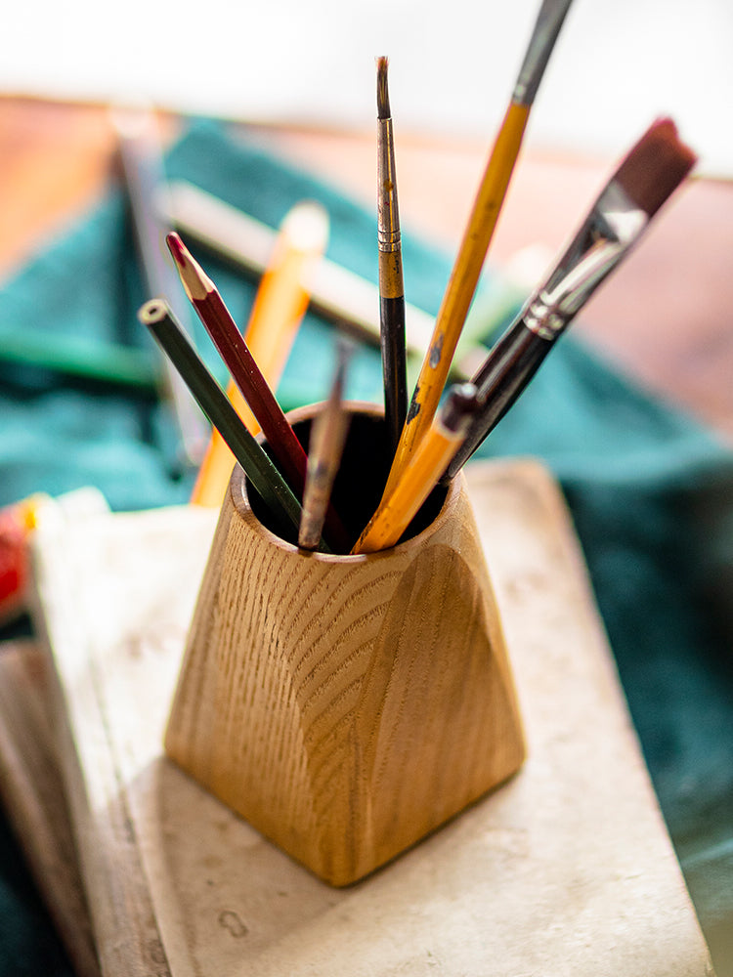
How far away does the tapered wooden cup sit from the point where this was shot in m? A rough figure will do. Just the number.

0.32

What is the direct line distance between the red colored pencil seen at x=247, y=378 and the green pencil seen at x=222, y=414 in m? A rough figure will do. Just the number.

0.01

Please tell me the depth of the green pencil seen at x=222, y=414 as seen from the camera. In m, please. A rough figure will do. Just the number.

0.31

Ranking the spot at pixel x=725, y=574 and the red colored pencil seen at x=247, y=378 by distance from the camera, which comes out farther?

spot at pixel x=725, y=574

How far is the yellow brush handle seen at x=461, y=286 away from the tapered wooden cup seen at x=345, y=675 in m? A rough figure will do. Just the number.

0.09

